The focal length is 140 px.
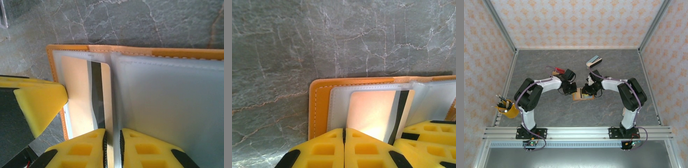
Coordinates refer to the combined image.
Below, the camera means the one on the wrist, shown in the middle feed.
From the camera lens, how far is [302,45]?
0.067 m

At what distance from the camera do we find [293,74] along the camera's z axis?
0.070 m

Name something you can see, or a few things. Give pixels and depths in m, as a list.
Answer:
- grey table (284, 52): 0.064 m
- tan card (372, 110): 0.094 m
- card holder (319, 105): 0.080 m

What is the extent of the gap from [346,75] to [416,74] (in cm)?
6.5

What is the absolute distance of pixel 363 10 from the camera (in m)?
0.073

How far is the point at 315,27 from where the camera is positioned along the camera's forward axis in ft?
0.216

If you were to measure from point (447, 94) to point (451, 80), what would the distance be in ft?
0.042

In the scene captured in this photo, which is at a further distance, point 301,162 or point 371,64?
point 371,64

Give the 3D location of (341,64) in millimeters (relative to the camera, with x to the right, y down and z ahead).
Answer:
(-1, -11, 80)

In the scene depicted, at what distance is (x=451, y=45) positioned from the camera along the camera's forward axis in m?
0.118

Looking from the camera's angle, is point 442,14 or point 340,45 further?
point 442,14

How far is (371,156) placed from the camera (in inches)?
2.32

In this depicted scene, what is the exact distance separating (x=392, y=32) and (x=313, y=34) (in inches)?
1.97

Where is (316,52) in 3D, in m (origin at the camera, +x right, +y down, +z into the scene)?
(-0.013, -0.016, 0.071)

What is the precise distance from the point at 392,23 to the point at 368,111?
0.058 meters

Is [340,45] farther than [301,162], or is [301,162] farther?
[340,45]

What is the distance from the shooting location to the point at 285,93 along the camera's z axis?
7.2 cm

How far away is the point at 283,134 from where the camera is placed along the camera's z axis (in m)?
0.081
